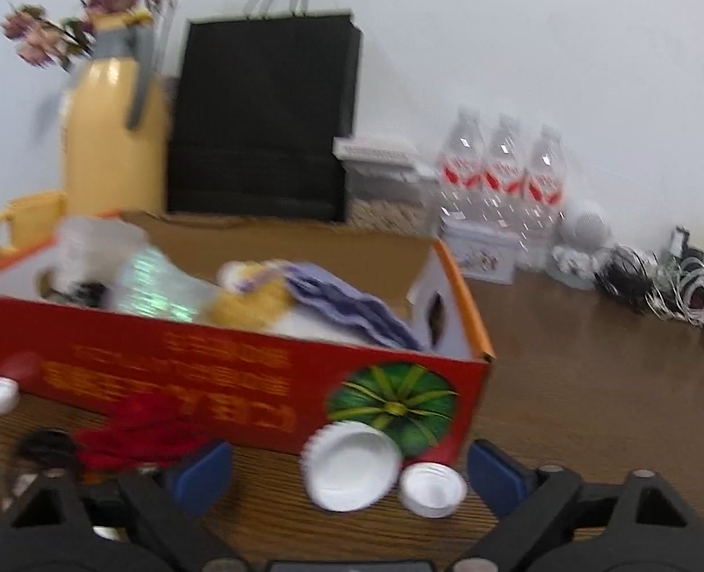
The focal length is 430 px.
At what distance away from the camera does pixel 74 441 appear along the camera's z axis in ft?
0.523

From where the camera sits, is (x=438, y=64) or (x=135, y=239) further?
(x=438, y=64)

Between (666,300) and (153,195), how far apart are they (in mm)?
759

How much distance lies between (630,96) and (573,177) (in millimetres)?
183

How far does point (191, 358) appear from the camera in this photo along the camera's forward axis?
0.185m

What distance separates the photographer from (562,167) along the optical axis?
22.14 inches

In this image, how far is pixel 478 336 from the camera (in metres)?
0.198

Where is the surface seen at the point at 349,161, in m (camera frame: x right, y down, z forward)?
(-0.002, -0.153, 0.508)

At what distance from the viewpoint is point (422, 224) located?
542 mm

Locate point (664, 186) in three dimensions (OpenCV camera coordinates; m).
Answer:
(0.526, -0.189, 0.571)

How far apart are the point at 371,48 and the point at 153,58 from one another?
332 mm

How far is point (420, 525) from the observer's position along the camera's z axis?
17.1 centimetres

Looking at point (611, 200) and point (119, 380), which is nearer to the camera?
point (119, 380)

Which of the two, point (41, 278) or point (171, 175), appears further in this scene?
point (171, 175)

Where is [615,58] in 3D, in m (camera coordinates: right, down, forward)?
(0.416, -0.385, 0.521)

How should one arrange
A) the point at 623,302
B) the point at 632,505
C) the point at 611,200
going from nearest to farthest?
the point at 632,505, the point at 623,302, the point at 611,200

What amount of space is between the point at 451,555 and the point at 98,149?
52.3cm

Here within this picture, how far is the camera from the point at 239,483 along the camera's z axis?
0.597 feet

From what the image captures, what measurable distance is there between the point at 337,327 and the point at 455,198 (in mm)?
432

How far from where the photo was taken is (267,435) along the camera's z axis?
0.201 m

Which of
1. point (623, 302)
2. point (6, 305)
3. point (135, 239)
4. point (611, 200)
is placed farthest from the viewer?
point (611, 200)

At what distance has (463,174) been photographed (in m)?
0.582

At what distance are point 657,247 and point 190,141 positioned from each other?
0.773 metres
